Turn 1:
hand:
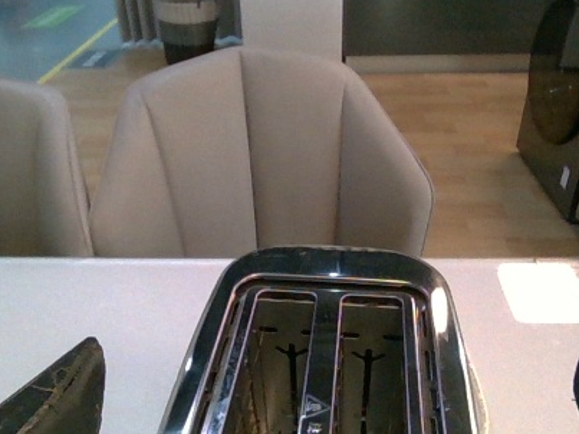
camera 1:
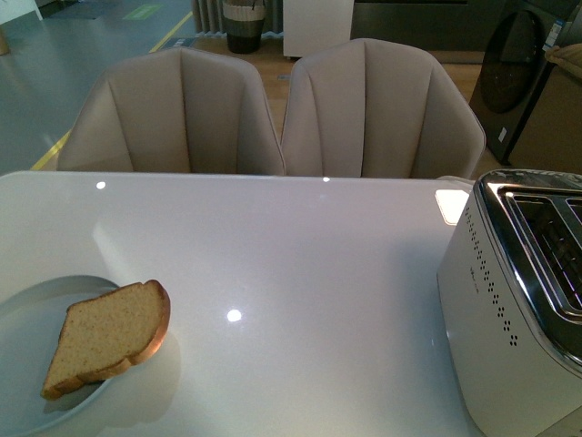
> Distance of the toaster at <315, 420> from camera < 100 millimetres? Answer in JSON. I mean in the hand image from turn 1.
{"result": false}
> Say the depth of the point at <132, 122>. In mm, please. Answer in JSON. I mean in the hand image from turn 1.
{"result_mm": 806}
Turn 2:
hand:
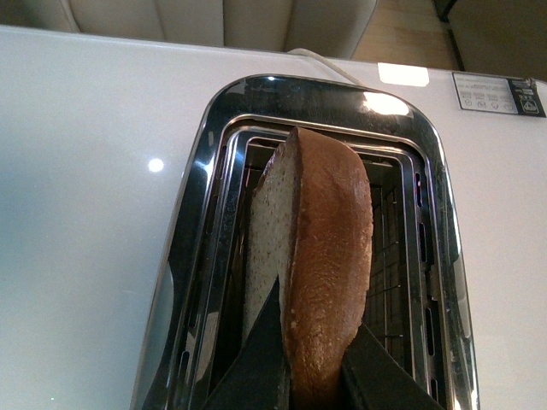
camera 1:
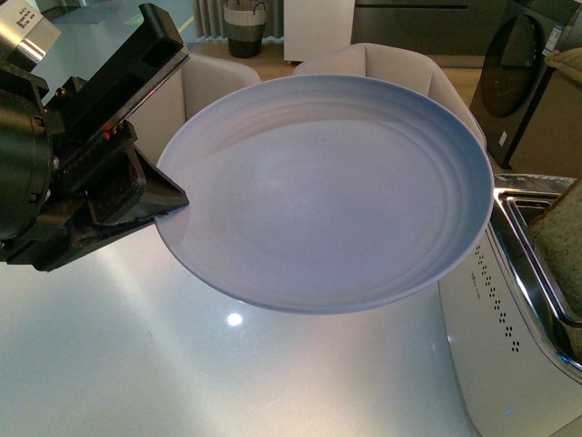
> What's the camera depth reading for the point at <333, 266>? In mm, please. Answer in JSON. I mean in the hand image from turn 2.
{"result_mm": 69}
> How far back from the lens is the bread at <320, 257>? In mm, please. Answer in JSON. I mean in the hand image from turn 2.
{"result_mm": 69}
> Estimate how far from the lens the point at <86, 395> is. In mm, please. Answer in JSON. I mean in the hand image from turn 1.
{"result_mm": 90}
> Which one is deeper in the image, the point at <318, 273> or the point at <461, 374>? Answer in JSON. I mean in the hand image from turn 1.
{"result": "point at <318, 273>"}
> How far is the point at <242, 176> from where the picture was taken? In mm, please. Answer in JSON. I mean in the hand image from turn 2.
{"result_mm": 182}
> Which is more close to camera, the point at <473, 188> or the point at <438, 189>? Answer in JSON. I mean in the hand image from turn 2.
{"result": "point at <438, 189>"}
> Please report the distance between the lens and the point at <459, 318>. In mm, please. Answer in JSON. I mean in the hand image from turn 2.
{"result_mm": 158}
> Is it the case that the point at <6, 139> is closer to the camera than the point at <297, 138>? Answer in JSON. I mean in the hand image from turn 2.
{"result": false}
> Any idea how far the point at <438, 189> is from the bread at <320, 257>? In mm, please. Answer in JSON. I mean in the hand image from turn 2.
{"result_mm": 148}
